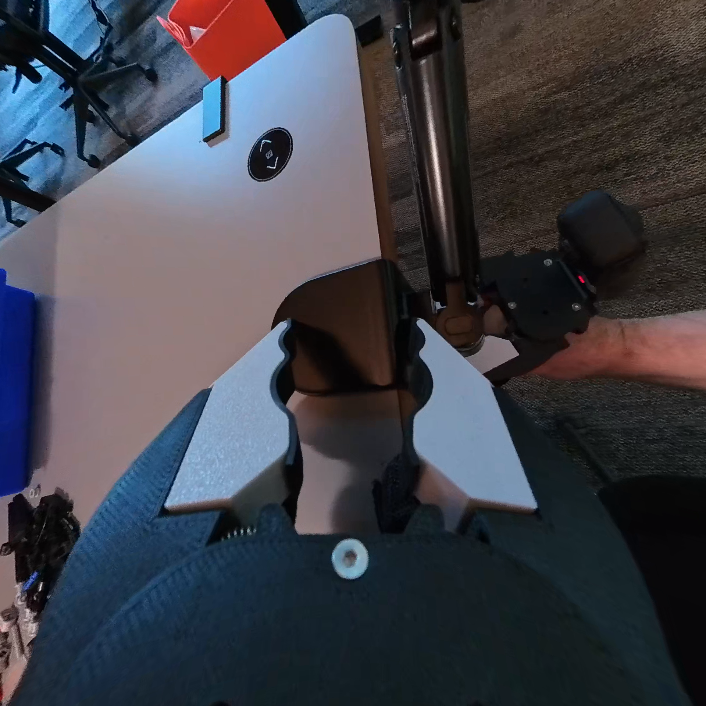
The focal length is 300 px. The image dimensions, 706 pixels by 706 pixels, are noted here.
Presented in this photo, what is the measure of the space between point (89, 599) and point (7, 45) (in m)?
2.330

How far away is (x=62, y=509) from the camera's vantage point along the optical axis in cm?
22.6

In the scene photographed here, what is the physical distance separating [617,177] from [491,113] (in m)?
0.401

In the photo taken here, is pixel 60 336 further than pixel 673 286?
No

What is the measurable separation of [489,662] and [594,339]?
0.276m

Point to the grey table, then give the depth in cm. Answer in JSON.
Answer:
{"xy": [172, 267], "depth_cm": 21.2}

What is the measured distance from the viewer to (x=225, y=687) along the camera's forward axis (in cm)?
3.7

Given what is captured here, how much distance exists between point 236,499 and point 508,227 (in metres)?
0.971

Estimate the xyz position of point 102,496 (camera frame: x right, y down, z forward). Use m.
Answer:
(-0.179, 0.103, 0.212)

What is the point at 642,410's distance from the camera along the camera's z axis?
669 millimetres

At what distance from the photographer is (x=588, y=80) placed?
0.785m

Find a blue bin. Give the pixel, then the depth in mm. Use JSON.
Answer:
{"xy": [11, 382], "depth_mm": 257}

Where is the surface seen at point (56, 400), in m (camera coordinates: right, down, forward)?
(-0.254, 0.041, 0.254)

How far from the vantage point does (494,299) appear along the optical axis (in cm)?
24.3

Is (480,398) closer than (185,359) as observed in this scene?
Yes

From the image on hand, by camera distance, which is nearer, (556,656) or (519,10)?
(556,656)

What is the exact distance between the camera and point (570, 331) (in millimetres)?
217

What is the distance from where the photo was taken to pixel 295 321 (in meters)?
0.154

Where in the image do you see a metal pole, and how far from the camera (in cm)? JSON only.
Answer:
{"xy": [435, 160], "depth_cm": 13.2}

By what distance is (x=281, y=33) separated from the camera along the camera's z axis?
3.725 feet

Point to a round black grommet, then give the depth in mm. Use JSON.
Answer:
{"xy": [270, 154], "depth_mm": 185}

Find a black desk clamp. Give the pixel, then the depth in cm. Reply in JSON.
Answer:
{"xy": [343, 305], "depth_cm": 14.3}
